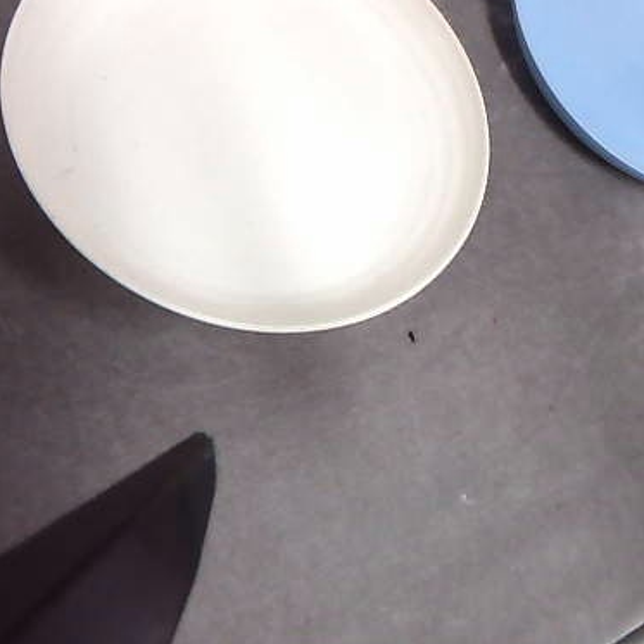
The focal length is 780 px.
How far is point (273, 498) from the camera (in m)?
0.307
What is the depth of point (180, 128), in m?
0.337
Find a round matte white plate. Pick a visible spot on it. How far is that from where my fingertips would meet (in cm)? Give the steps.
Where the fingertips would meet: pixel (444, 451), depth ≈ 12.3 cm
Round matte white plate: pixel (246, 114), depth ≈ 35.1 cm
Forward = object depth − fingertip depth = 35.1 − 12.3 = 22.8 cm
Right of the fingertips ≈ -8.7 cm
Down from the fingertips ≈ -9.6 cm
Total distance = √(forward² + right² + down²) = √(22.8² + (-8.7)² + (-9.6)²) = 26.2 cm
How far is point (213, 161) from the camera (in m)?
0.337
